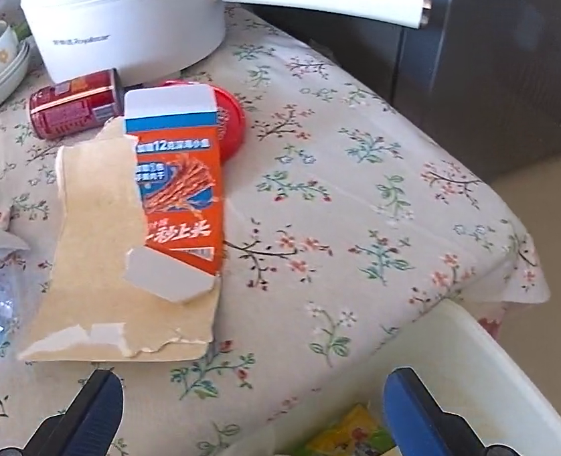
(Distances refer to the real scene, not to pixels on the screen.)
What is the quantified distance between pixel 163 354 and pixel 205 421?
43 millimetres

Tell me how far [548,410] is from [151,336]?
0.942ft

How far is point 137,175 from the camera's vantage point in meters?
0.29

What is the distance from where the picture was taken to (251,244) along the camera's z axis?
271mm

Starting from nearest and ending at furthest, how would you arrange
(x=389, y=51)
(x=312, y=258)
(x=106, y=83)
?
(x=312, y=258) < (x=106, y=83) < (x=389, y=51)

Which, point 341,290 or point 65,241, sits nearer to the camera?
point 341,290

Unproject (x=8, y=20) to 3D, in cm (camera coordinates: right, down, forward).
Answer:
(-39.7, -32.6, 46.1)

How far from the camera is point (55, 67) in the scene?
0.37 metres

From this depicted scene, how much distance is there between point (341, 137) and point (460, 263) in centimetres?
14.7

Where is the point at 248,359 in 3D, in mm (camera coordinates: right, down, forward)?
(-18, 73, 220)

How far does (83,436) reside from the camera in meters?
0.08

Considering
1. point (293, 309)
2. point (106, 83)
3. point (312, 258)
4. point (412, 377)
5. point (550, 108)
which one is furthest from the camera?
point (550, 108)

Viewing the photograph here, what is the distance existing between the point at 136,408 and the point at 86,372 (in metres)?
0.04

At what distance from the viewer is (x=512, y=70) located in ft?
1.62

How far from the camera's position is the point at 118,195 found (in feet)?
0.95

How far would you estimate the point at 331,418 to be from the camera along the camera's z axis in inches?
18.17

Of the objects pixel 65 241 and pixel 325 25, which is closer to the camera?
pixel 65 241

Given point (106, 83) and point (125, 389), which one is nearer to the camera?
point (125, 389)

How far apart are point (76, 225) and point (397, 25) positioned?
446 millimetres

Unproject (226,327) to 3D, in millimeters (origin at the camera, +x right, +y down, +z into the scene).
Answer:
(-31, 58, 233)

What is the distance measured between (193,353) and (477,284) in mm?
209

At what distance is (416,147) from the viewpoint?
336 mm

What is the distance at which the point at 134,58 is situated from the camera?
0.36 metres
